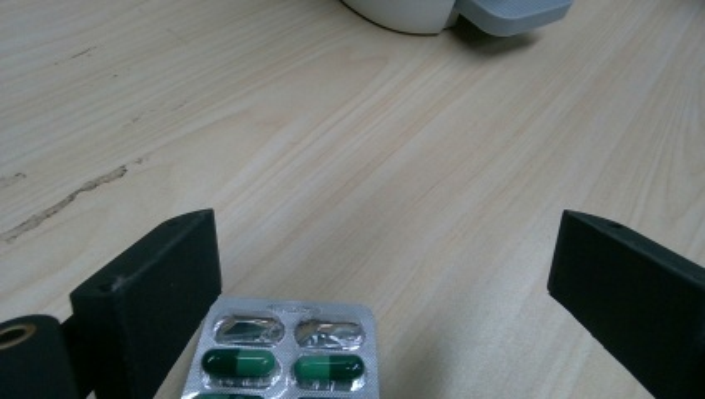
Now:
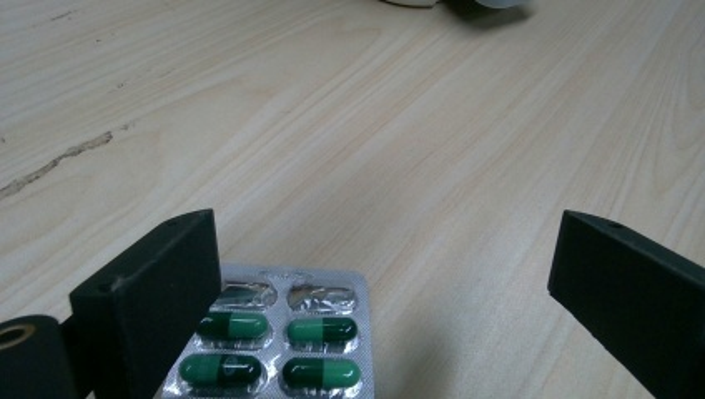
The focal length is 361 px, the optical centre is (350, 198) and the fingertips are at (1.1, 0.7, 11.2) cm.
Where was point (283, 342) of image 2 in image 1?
[290, 380]
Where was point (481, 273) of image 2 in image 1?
[489, 306]
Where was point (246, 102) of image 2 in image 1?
[256, 133]
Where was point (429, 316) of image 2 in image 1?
[436, 350]
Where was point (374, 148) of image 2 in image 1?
[382, 178]
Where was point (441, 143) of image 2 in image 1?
[448, 172]
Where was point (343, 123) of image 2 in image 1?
[350, 153]
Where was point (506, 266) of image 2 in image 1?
[514, 298]
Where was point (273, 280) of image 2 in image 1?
[281, 315]
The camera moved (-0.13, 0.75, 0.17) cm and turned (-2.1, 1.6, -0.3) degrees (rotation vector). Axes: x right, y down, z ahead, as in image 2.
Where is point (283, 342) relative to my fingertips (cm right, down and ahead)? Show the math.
In image 1: (290, 380)
Lens distortion: small
Corrected for the turn = (290, 380) rotated by (2.1, -1.6, 0.3) degrees = (280, 364)
Parallax in y = 364 - 342 = 22 px
Pixels from centre = 364 - 198 = 166 px
Depth = (focal length · move down - pixels from centre · move ahead) / parallax = (361 · 0.75 - 166 · 0.17) / 22 = (270.75 - 28.22) / 22 = 242.53 / 22 = 11.0 cm
Right of the camera = (x - centre x) · depth / focal length = (283 - 350) · 11.0 / 361 = -2.0 cm
Down from the camera = (y - centre y) · depth / focal length = (342 - 198) · 11.0 / 361 = 4.4 cm
Offset = (right, down, depth) - fingertips = (-2.0, 4.4, 11.0) - (1.1, 0.7, 11.2) = (-3.1, 3.7, -0.2) cm
Between the fingers? no
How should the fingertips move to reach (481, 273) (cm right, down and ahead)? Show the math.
In image 1: (489, 306)
Lens distortion: small
Corrected for the turn = (489, 306) rotated by (2.1, -1.6, 0.3) degrees = (476, 291)
Parallax in y = 291 - 273 = 18 px
Pixels from centre = 291 - 198 = 93 px
Depth = (focal length · move down - pixels from centre · move ahead) / parallax = (361 · 0.75 - 93 · 0.17) / 18 = (270.75 - 15.81) / 18 = 254.94 / 18 = 14.2 cm
Right of the camera = (x - centre x) · depth / focal length = (481 - 350) · 14.2 / 361 = 5.2 cm
Down from the camera = (y - centre y) · depth / focal length = (273 - 198) · 14.2 / 361 = 3.0 cm
Offset = (right, down, depth) - fingertips = (5.2, 3.0, 14.2) - (1.1, 0.7, 11.2) = (4.1, 2.3, 3.0) cm
Between the fingers? no
